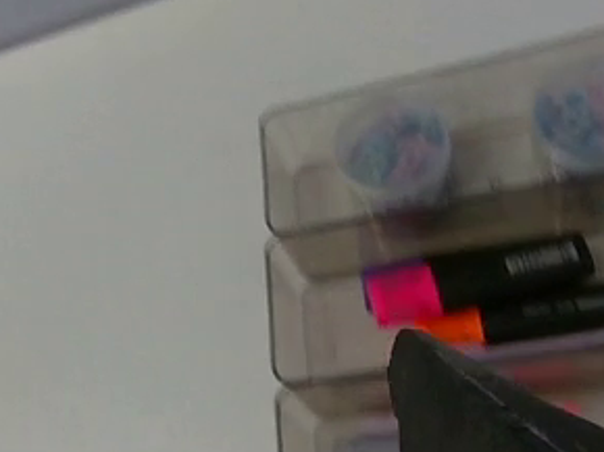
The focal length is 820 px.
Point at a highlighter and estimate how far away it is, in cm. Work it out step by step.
Location: (417, 290)
Edge pixels: (365, 301), (591, 252)
Apparent span = sqrt((591 - 365)^2 + (301 - 252)^2) = 231 px
Actual span: about 10.8 cm
Distance = focal length * actual span / apparent span = 820 * 10.8 / 231 = 38.3 cm
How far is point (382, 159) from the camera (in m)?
0.417
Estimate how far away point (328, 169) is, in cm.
48.2
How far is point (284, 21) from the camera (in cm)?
53.9
